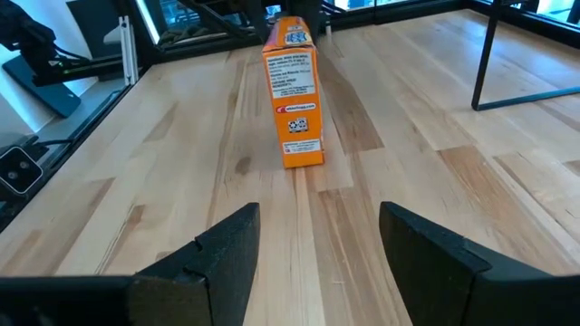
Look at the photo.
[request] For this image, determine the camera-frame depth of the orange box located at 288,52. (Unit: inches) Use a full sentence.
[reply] The estimated depth of the orange box from the camera is 9.1 in.
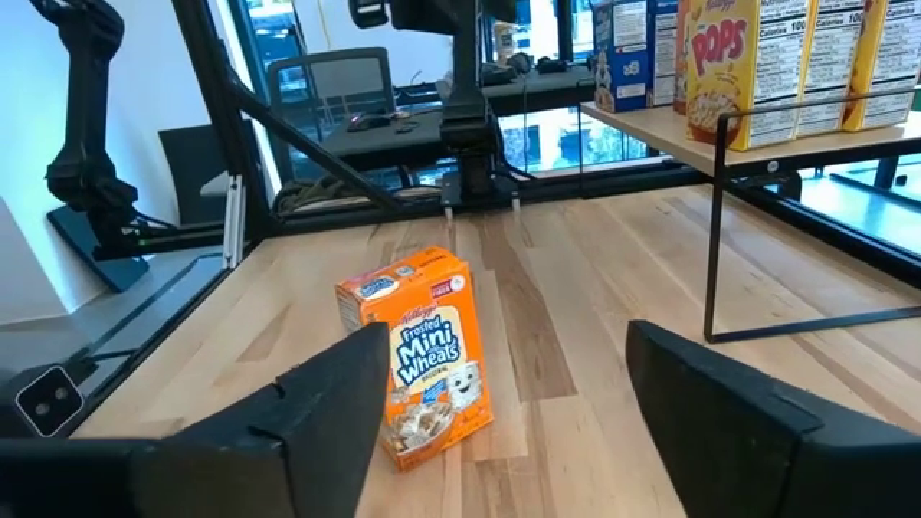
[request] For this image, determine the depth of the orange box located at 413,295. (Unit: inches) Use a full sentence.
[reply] The estimated depth of the orange box located at 413,295 from the camera is 10.6 in.
